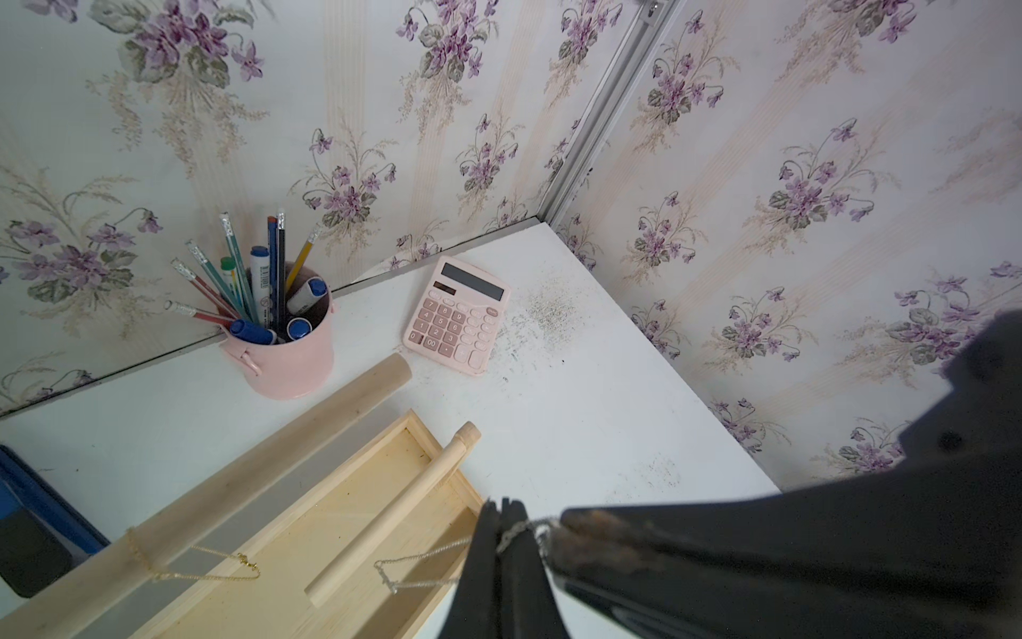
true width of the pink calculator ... 118 mm
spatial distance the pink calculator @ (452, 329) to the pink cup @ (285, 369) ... 211 mm
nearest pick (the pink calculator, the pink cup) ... the pink cup
